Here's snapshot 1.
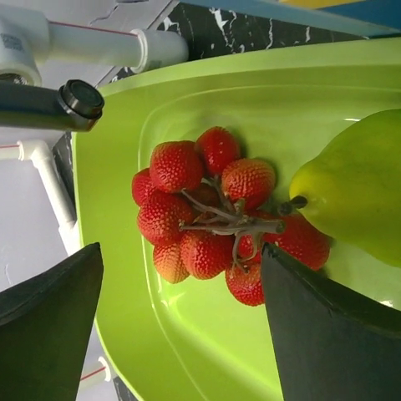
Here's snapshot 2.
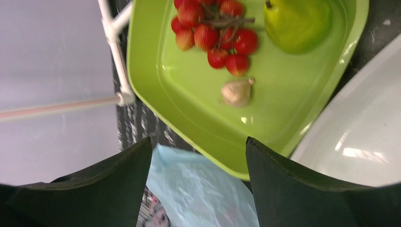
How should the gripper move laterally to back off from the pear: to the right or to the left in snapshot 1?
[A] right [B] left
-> [B]
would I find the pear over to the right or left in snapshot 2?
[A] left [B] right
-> [B]
